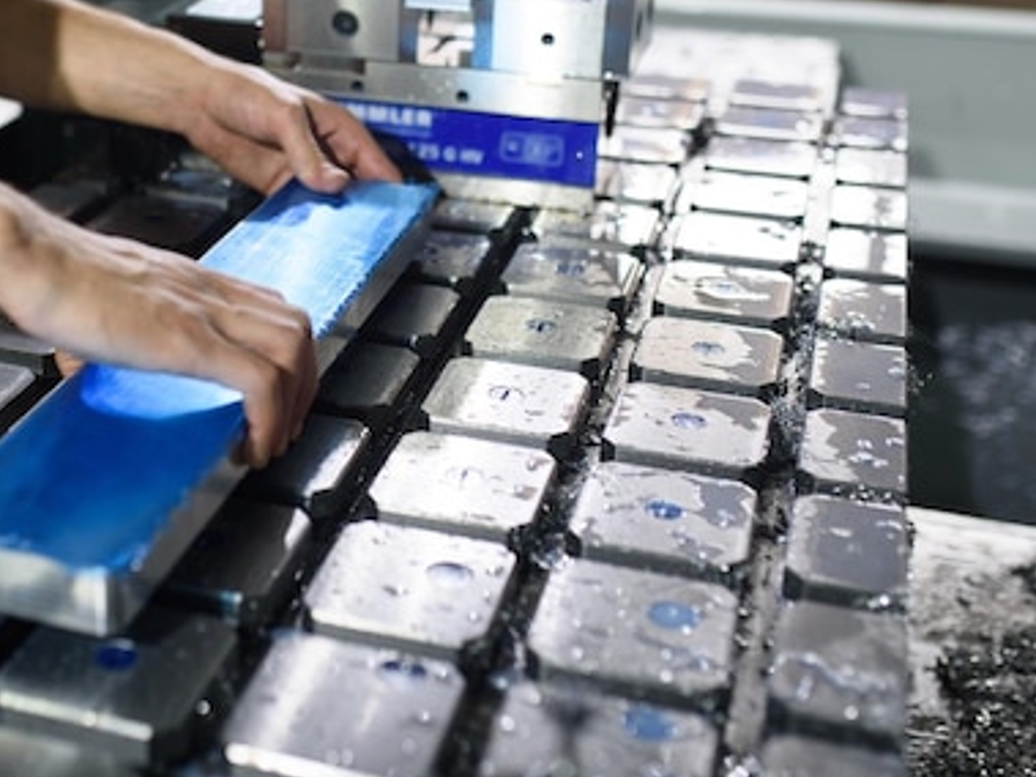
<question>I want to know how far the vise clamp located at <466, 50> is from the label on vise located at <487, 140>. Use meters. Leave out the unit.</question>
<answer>0.07</answer>
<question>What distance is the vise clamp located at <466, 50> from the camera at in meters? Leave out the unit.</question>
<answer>1.66</answer>
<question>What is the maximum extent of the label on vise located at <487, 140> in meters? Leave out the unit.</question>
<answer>0.17</answer>
